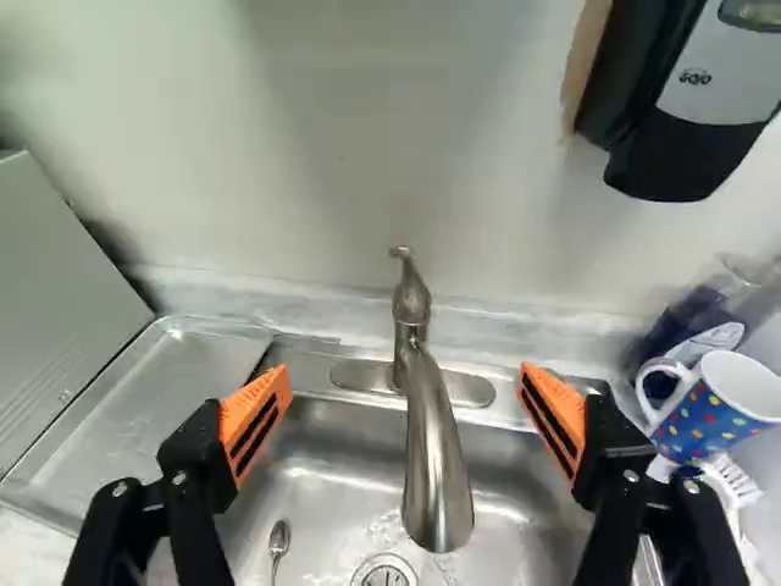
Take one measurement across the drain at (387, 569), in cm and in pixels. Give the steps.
Real size ~ 8.7 cm
Edge pixels: (358, 569), (411, 569)
Size in pixels = 411 - 358 = 53 px
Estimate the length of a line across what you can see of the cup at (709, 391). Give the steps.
Real size ~ 10.6 cm
Edge pixels: (701, 359), (725, 448)
Size in pixels = sqrt((725 - 701)**2 + (448 - 359)**2) = 92 px
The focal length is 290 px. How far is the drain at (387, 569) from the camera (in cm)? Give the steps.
Depth = focal length * real size / size in pixels = 290 * 8.7 / 53 = 47.6 cm
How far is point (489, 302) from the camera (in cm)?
46.4
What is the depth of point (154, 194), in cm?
42.5
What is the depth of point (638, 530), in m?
0.087
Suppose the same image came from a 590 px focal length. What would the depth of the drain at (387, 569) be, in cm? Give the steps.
Depth = focal length * real size / size in pixels = 590 * 8.7 / 53 = 96.8 cm
